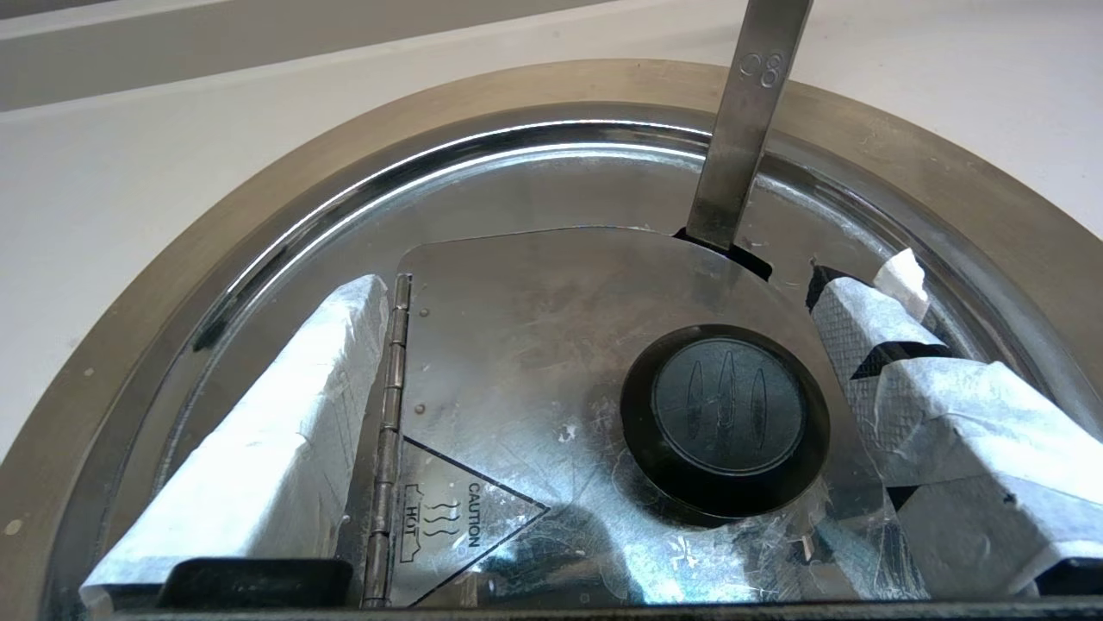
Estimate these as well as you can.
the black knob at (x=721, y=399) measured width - 2in
